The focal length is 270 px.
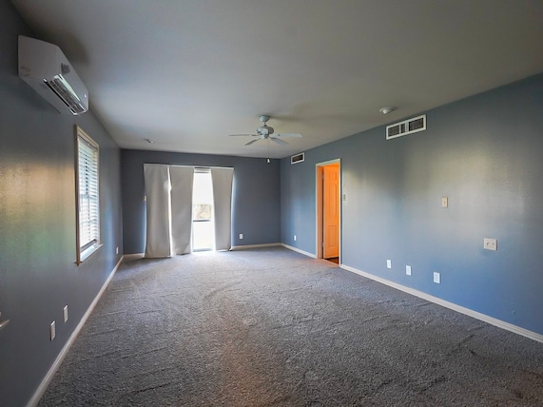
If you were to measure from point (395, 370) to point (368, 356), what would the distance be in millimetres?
237

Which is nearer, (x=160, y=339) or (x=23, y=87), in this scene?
(x=23, y=87)

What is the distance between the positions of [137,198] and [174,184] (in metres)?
0.86

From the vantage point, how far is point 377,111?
3.47m

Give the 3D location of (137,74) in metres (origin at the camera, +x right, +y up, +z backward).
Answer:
(-1.19, 1.15, -2.48)

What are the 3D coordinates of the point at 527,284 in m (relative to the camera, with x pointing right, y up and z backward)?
(2.41, -0.77, -2.49)

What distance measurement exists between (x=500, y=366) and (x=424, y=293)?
58.0 inches

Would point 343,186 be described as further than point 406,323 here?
Yes

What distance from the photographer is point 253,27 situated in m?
1.77

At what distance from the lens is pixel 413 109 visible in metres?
3.40

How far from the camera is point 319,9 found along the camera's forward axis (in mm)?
1598

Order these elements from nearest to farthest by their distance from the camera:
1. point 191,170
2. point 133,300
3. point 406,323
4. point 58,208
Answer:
point 58,208 < point 406,323 < point 133,300 < point 191,170

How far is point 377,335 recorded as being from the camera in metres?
2.59

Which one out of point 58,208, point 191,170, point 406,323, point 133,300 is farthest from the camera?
point 191,170

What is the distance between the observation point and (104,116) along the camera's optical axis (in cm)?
374

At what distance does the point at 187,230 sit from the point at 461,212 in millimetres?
5455

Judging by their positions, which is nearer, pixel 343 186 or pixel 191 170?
pixel 343 186

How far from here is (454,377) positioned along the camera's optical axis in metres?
1.97

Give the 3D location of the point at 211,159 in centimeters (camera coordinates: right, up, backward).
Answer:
(-149, 111, -690)

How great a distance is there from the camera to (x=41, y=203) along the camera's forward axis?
2.00m

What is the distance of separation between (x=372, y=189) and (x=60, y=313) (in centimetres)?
409

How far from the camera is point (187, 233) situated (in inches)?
258

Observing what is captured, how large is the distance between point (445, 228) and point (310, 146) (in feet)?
10.8
